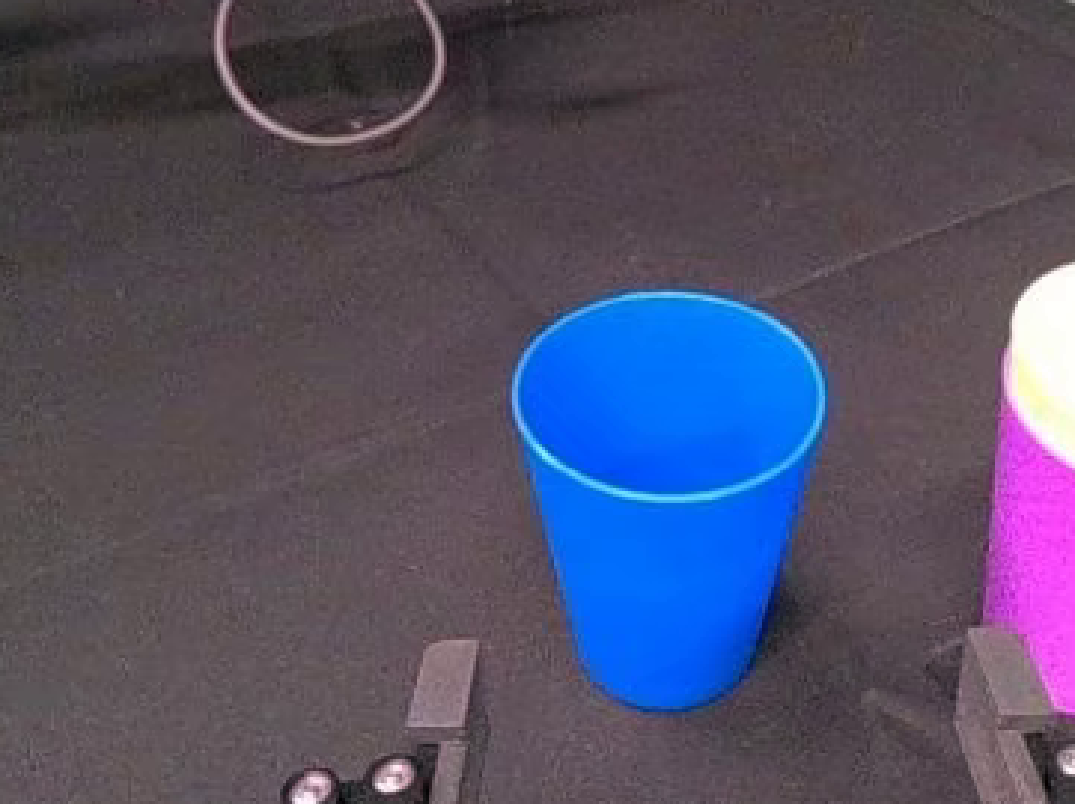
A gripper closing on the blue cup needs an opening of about 5.7 centimetres.
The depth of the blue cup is 27.9 centimetres.
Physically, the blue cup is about 9.1 centimetres in length.
